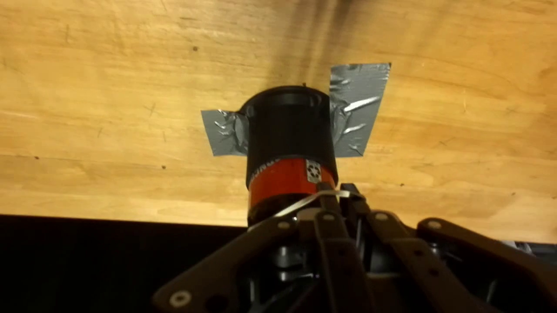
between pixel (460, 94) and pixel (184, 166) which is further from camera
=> Pixel (184, 166) is farther.
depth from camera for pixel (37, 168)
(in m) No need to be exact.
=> Close to 0.37 metres.
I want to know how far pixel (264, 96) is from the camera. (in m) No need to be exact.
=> The camera is 0.27 metres from pixel (264, 96).
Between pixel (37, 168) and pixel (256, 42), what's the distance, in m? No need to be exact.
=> approx 0.31 metres
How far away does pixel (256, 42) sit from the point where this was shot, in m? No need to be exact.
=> That's 0.24 metres.
